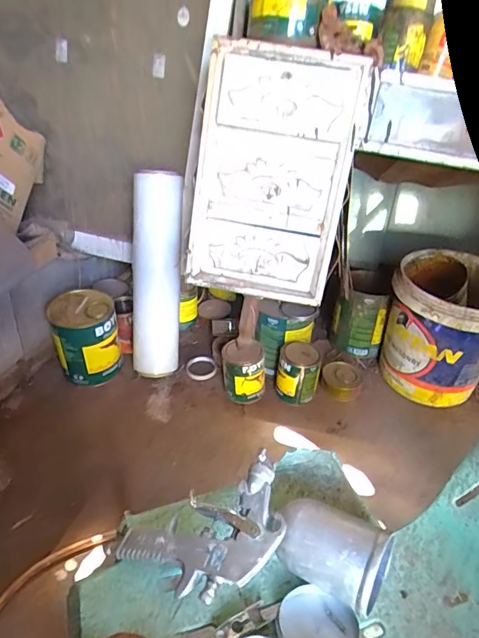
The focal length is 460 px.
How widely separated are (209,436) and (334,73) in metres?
0.824

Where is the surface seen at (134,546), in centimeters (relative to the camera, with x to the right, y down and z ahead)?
(-10.5, 22.8, 45.8)

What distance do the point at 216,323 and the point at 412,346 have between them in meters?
0.544

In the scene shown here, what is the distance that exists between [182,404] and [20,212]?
0.631 meters

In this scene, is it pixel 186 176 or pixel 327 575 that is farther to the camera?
pixel 186 176

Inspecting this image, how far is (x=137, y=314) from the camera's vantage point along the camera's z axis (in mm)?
1212

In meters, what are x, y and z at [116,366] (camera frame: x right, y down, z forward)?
(-0.335, 0.130, 1.249)

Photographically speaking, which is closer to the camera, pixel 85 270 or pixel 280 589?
pixel 280 589

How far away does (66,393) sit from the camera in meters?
1.170

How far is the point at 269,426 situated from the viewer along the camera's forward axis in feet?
3.626

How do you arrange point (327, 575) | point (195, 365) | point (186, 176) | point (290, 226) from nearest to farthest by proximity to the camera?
point (327, 575) → point (290, 226) → point (186, 176) → point (195, 365)

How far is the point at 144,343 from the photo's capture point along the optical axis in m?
1.203

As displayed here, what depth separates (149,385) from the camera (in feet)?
4.003

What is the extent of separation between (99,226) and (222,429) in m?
0.636

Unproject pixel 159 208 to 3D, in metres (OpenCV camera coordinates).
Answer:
(-0.198, -0.274, 1.141)

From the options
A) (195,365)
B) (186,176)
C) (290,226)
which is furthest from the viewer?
(195,365)

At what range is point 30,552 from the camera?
33.52 inches

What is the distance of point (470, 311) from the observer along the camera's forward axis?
0.996m

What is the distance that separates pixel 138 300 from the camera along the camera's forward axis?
3.968ft

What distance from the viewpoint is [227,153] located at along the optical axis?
0.954m

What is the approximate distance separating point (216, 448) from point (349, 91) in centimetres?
81.5

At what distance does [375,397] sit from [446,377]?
0.621 feet

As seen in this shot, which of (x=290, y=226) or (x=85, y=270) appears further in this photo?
(x=85, y=270)
